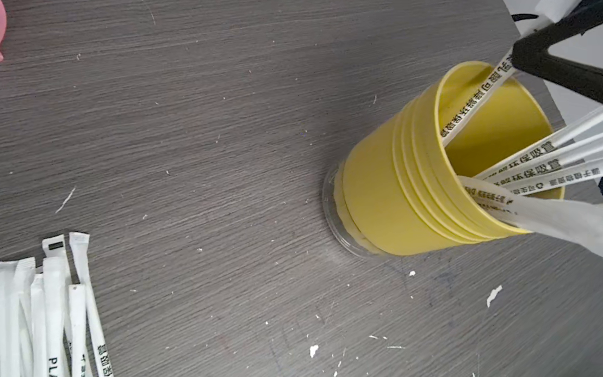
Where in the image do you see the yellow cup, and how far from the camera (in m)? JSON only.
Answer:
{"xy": [395, 183], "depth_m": 0.272}

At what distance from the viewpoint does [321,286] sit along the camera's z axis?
0.346m

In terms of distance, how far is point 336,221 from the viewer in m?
0.350

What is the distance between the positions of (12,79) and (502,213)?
377 millimetres

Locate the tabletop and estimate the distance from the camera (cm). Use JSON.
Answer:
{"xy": [225, 114], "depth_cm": 35.3}

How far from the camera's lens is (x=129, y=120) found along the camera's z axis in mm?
306

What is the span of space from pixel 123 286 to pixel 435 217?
0.233 metres

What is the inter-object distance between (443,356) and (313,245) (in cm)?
17.3

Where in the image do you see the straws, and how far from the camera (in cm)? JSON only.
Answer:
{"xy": [530, 172], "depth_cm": 28.6}

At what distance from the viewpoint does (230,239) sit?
1.041 ft

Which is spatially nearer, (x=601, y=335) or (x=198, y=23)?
(x=198, y=23)

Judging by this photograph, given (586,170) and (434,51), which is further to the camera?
(434,51)

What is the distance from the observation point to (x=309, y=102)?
0.406 meters

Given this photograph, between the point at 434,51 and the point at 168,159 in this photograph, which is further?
the point at 434,51

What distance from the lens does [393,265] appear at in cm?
39.2

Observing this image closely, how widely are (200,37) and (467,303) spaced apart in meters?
0.388

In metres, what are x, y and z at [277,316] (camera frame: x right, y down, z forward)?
(-0.022, 0.105, 0.317)

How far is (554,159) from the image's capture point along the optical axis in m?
0.281

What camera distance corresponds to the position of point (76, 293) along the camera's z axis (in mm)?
239

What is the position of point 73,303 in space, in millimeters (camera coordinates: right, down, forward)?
(-163, 77, 236)
